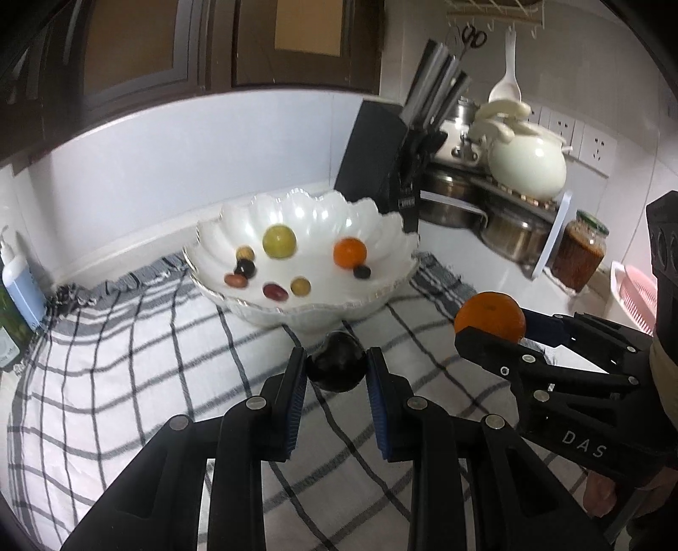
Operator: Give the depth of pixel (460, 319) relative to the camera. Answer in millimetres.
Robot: I'd estimate 144 mm.
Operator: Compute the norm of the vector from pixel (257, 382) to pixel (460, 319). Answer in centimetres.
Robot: I'd say 18.0 cm.
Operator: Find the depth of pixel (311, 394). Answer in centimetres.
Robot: Looks like 21.6 cm.
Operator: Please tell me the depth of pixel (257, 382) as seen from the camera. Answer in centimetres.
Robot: Around 22.1 cm.
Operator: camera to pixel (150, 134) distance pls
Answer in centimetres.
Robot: Estimated at 25.8 cm.
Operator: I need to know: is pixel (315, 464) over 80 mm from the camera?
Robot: yep
